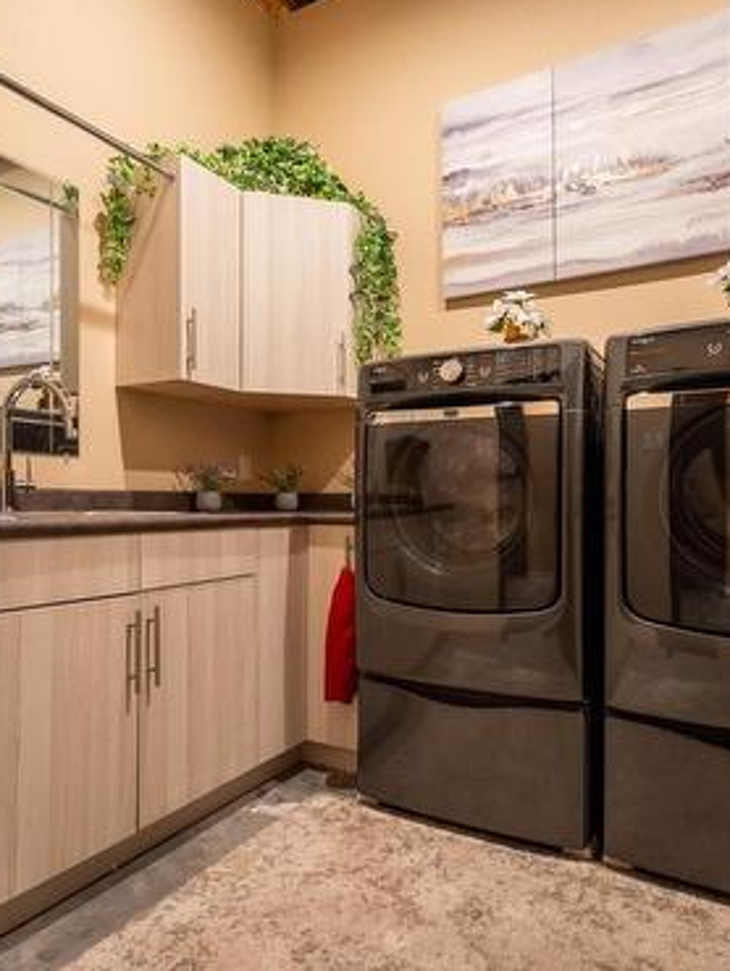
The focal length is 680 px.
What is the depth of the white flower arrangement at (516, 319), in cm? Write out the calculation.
Endpoints: (485, 322), (548, 322)
Actual size ≈ 21.4 cm
Size in the image = 548 - 485 = 63 px
Depth = focal length × actual size / size in the image = 680 × 21.4 / 63 = 231.0 cm
